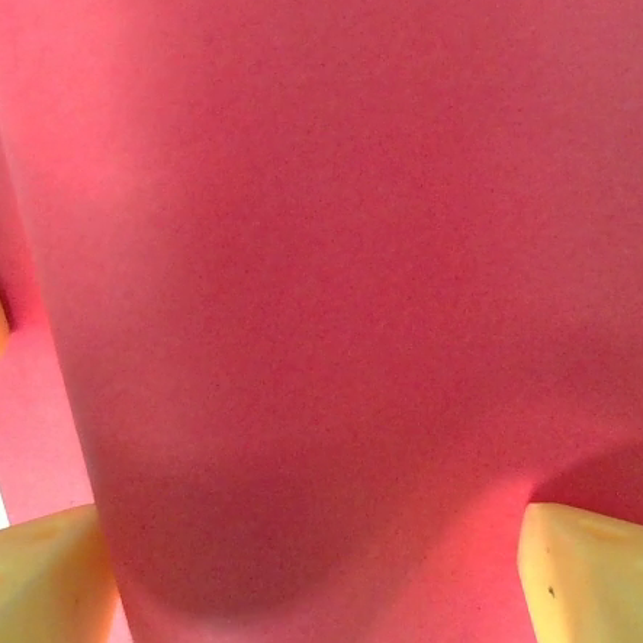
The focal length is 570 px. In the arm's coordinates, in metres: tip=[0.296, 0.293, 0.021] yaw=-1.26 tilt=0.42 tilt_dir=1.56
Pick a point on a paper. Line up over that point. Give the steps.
Paper: at (363, 251)
Going straight down, the gripper lands at: (323, 531)
Gap right in the picture ≈ 0.005 m
Gap up in the picture ≈ 0.047 m
Picture right, in the arm's axes = (cos(yaw), sin(yaw)) = (cos(-1.26), sin(-1.26)) = (0.306, -0.952)
Picture up, in the arm's axes = (-sin(yaw), cos(yaw)) = (0.952, 0.306)
Move = gap right × picture right + gap up × picture up = 0.005 × (0.306, -0.952) + 0.047 × (0.952, 0.306) = (0.046, 0.010) m
New position = tip + move = (0.296, 0.293) + (0.046, 0.010) = (0.342, 0.303) m
Distance to move = √(0.046² + 0.010²) = 0.047 m
Lined up before moving (within 0.02 m)? 0.047 ≥ 0.02, so no
